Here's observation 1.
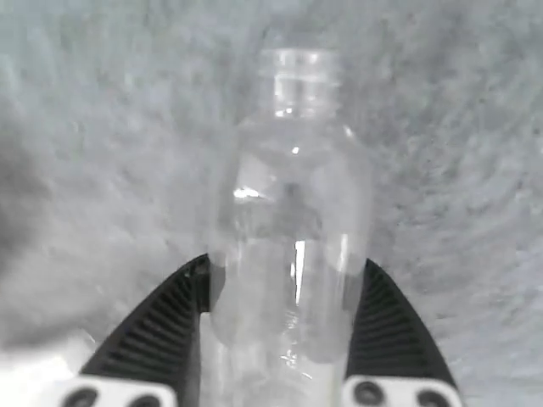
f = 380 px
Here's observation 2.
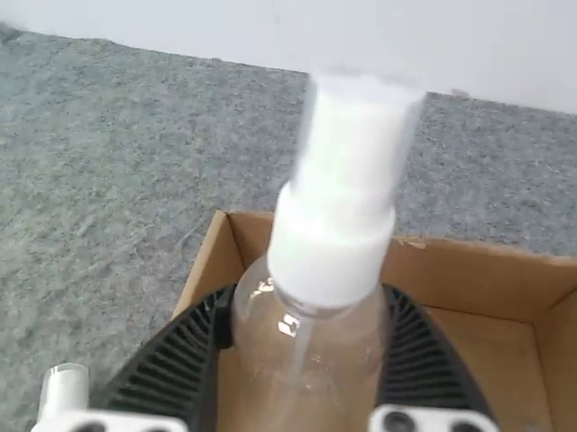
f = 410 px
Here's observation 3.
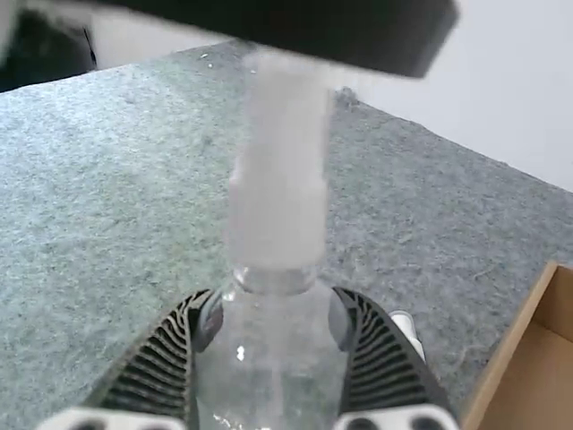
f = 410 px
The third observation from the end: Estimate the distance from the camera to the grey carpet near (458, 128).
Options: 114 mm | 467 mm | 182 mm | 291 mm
114 mm
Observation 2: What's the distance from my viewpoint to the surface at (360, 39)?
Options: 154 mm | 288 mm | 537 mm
288 mm
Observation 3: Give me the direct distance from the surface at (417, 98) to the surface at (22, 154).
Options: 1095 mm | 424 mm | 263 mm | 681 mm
424 mm
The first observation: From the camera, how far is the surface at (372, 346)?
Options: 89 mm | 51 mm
89 mm
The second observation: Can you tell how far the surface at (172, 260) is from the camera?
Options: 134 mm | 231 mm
231 mm
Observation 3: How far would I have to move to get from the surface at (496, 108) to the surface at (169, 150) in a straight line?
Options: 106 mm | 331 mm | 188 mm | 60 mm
331 mm
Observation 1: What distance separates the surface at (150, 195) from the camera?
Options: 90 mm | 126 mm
126 mm
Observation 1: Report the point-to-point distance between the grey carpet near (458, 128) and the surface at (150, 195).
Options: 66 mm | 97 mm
97 mm
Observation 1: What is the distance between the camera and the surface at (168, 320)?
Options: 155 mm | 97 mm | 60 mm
97 mm
